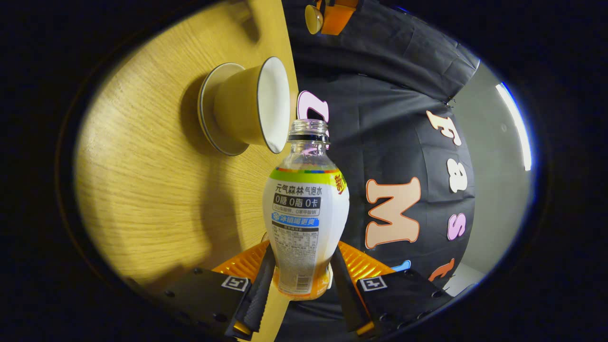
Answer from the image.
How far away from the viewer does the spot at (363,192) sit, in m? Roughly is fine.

0.69 m

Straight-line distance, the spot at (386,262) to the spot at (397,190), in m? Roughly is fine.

0.42 m

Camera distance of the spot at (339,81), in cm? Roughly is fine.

75 cm

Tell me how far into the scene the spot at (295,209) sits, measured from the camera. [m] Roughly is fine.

0.08 m

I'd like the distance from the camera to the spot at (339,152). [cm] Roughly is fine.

75 cm

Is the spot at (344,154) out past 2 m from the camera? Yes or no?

no

